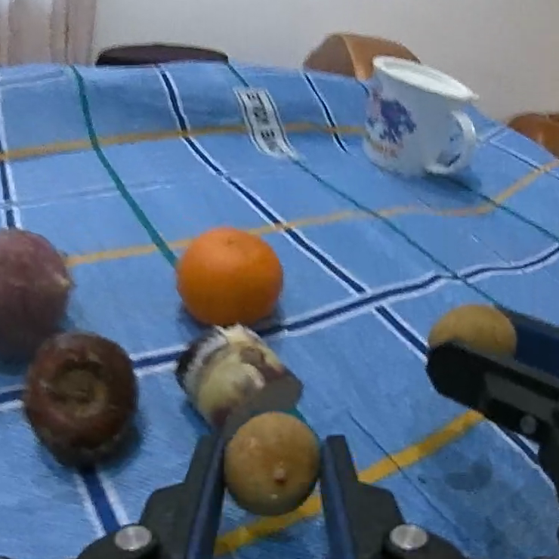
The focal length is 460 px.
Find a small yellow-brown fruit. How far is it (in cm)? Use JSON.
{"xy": [273, 470], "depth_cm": 10.9}
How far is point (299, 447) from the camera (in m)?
0.114
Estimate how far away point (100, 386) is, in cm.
13.8
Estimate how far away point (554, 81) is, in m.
2.110
